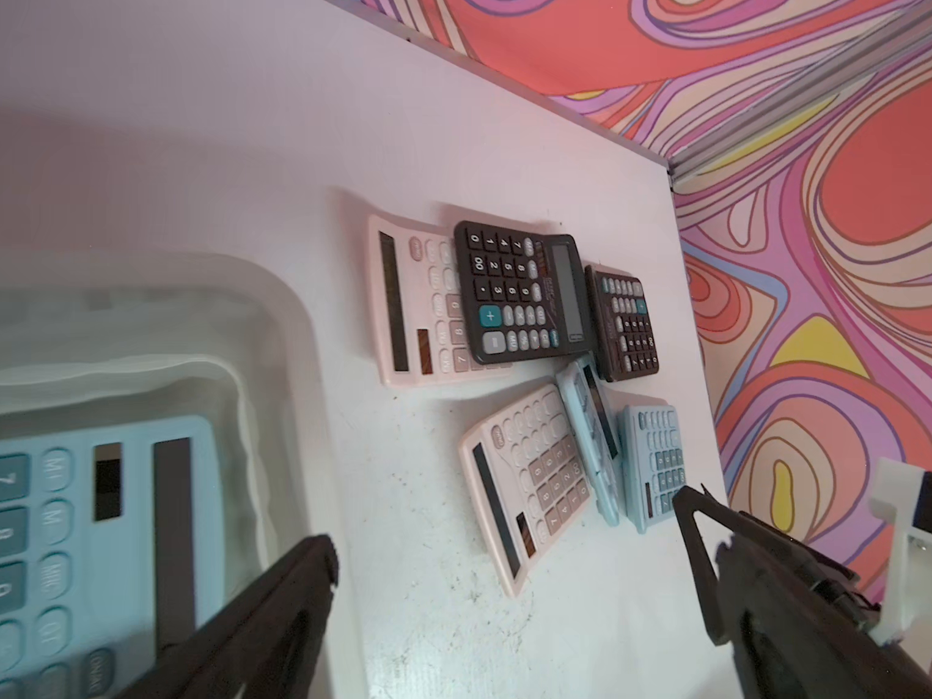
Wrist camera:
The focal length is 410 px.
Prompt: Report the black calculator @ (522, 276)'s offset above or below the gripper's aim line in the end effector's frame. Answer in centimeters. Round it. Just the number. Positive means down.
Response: 5

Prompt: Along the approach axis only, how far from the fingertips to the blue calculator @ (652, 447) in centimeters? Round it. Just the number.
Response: 30

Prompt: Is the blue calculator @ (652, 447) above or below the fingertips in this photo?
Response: above

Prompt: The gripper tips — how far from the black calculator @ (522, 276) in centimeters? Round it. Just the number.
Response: 31

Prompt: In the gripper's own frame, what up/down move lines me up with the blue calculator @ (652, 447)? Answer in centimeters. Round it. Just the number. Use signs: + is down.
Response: 23

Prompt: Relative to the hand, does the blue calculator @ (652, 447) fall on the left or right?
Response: right

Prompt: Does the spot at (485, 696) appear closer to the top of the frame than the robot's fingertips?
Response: no

